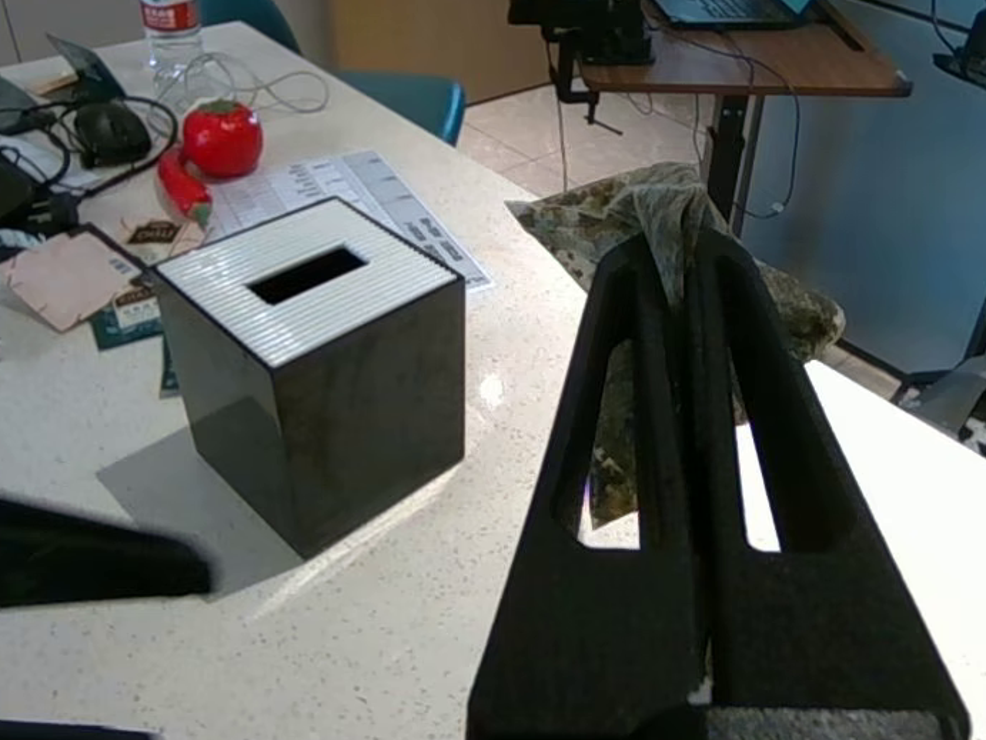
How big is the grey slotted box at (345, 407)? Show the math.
Actual size ≈ 20.3 cm
Endpoints: (275, 220), (383, 509)
Apparent size = sqrt((383 - 275)^2 + (509 - 220)^2) = 309 px
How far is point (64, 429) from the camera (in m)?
0.65
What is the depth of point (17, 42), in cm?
208.0
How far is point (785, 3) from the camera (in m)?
1.54
